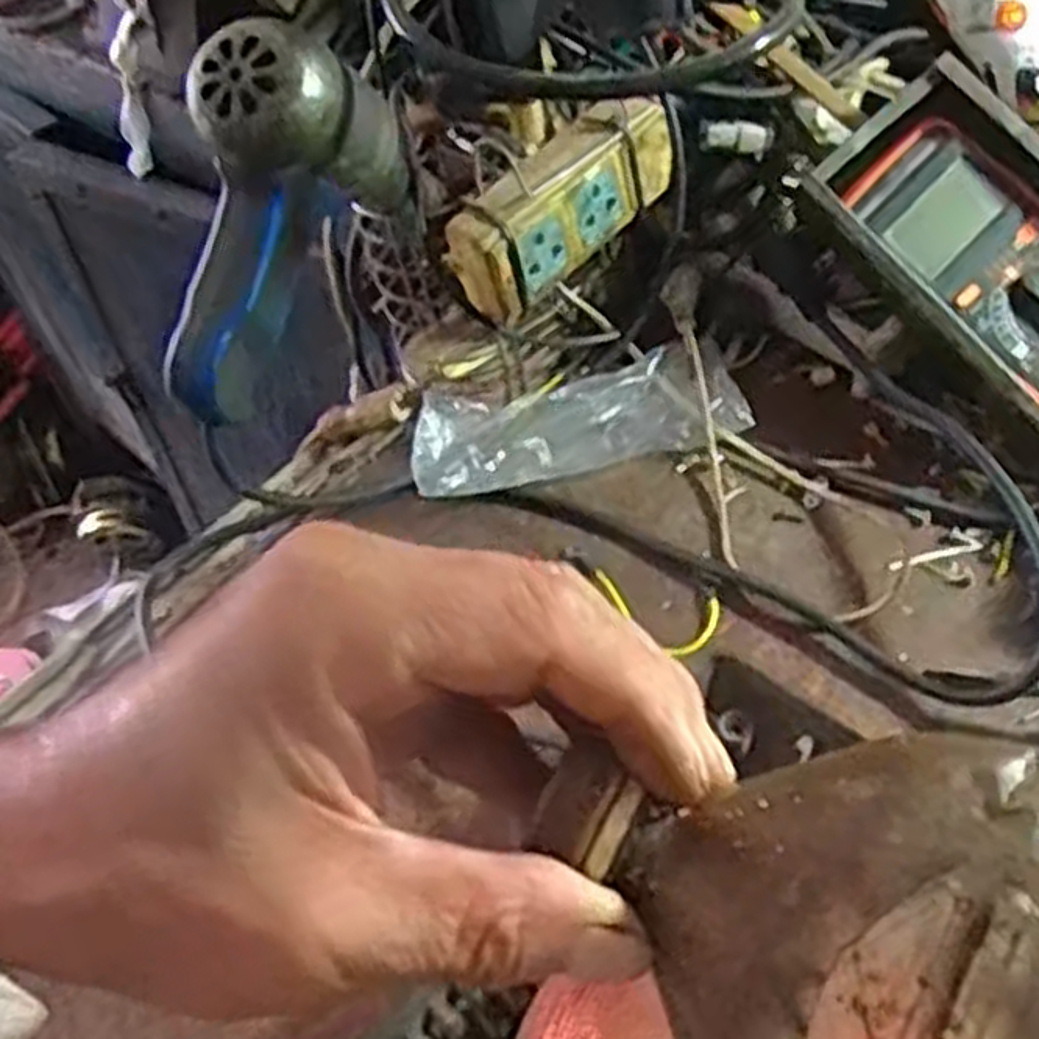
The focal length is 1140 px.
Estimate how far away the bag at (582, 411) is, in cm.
60.4
